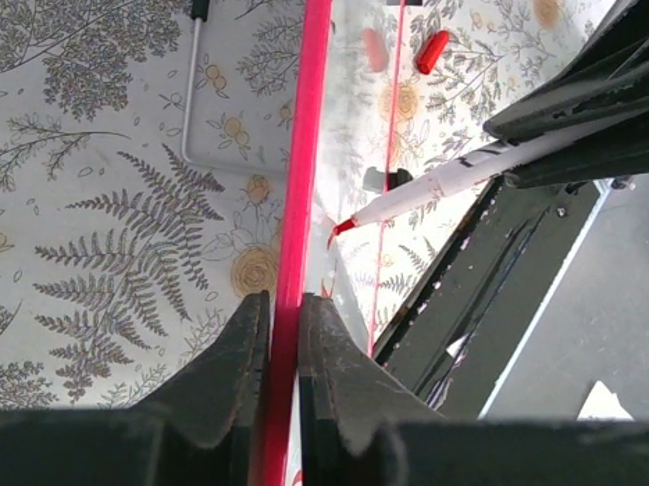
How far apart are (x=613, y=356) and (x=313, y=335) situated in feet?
2.151

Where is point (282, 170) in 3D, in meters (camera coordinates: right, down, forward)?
(-0.029, -0.050, 0.410)

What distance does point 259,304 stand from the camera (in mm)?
128

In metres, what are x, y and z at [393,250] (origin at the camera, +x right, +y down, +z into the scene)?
(0.054, 0.006, 0.475)

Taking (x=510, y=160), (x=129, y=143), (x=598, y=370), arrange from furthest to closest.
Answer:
1. (x=598, y=370)
2. (x=129, y=143)
3. (x=510, y=160)

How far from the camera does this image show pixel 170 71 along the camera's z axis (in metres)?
0.360

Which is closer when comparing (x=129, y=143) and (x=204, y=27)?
(x=129, y=143)

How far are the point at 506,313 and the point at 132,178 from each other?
1.196 feet

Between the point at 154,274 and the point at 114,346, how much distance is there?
0.048 meters

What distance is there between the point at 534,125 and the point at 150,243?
0.249 m

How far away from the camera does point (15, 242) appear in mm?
311

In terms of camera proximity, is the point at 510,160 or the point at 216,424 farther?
the point at 510,160

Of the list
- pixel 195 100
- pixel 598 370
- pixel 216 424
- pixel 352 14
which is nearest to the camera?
pixel 216 424

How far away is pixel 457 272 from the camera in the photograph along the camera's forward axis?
51.8cm

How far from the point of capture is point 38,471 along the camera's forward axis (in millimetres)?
31

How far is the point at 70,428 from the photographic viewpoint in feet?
0.107

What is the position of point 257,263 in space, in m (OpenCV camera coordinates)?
(-0.045, 0.013, 0.400)

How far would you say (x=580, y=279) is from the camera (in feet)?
2.063

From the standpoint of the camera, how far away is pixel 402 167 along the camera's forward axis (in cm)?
47.8

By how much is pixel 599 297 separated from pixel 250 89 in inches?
18.06

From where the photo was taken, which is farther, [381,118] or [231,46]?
[381,118]

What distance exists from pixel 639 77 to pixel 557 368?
0.510 m

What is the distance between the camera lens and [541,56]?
58.6 cm
